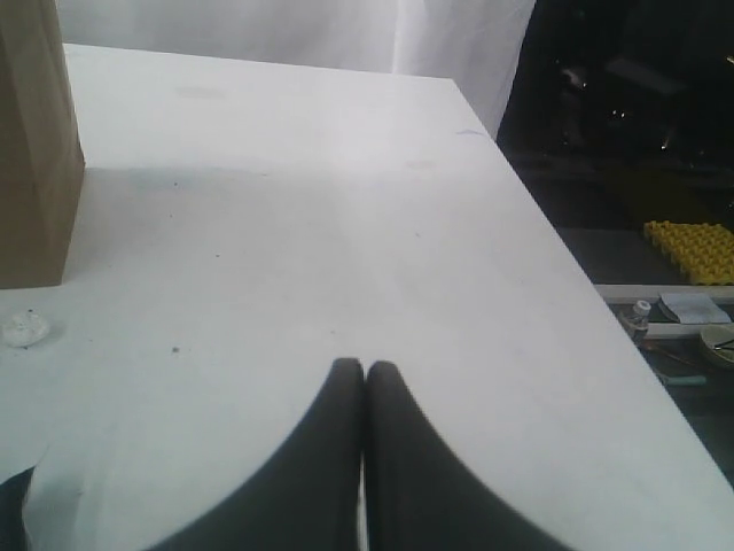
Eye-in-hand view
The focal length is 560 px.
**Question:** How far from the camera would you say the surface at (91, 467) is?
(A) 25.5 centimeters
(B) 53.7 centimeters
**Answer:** A

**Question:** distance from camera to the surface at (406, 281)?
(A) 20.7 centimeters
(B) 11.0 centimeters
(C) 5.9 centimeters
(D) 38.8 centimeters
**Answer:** D

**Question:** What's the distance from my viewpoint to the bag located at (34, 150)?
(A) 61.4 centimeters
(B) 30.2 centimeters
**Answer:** B

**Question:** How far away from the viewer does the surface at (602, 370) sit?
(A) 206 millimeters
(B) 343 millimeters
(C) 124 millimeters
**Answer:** B

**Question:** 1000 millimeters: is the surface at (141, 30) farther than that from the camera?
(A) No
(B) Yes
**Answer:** A

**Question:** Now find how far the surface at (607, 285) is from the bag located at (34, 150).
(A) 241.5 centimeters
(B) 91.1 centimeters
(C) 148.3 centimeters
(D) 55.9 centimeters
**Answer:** C

